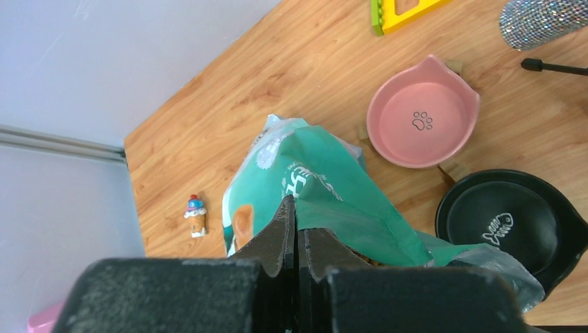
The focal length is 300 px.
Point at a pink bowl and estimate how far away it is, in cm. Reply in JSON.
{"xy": [423, 110], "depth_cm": 38.8}
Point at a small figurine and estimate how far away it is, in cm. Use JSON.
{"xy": [195, 214], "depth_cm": 55.3}
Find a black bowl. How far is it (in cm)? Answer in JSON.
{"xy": [503, 209], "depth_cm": 33.1}
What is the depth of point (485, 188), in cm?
34.1
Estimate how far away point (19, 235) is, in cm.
53.7
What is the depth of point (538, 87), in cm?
35.1
